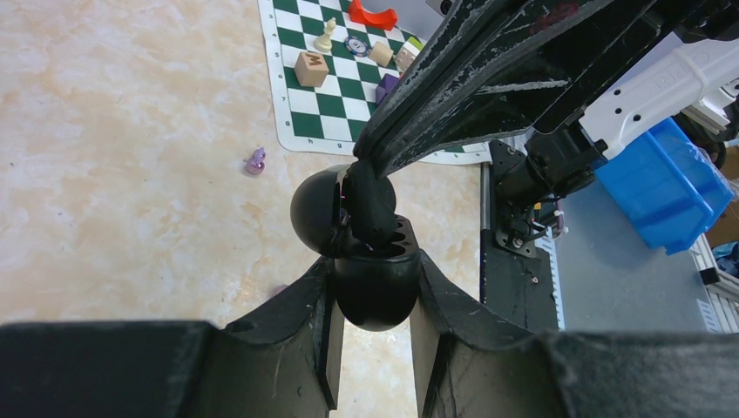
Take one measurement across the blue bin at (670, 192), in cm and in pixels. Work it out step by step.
Actual size ≈ 17.9 cm
Edges: (629, 219), (706, 159)
Apparent size = √((706 - 629)² + (219 - 159)²) = 98 px
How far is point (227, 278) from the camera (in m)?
0.328
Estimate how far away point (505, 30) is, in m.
0.095
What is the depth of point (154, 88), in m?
0.382
